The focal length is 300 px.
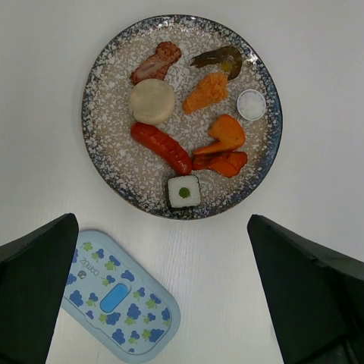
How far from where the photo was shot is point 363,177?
468mm

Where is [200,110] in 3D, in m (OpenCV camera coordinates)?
(0.025, -0.099, 0.409)

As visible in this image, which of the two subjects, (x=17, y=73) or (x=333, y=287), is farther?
(x=17, y=73)

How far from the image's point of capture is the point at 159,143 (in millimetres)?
369

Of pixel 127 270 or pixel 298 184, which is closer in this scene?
pixel 127 270

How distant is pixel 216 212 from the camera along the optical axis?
1.294 ft

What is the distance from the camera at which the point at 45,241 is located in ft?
0.354

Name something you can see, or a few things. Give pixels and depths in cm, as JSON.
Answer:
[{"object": "rice roll", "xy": [184, 192], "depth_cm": 37.4}, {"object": "flecked blue lid", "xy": [120, 295], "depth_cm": 37.3}, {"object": "red sausage", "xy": [161, 148], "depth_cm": 37.0}, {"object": "round grey speckled plate", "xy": [111, 148], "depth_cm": 38.0}]

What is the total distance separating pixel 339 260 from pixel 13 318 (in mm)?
100

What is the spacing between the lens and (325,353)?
8.3 cm

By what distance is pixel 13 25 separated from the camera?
0.368 m

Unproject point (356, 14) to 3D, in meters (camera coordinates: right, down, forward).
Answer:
(0.276, -0.265, 0.479)

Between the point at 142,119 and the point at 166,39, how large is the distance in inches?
4.98

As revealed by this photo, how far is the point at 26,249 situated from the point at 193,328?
1.176ft

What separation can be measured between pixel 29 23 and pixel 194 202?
1.035 feet

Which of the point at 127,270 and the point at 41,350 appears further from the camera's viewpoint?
the point at 127,270

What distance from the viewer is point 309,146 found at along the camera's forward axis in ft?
1.476

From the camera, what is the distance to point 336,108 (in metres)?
0.463
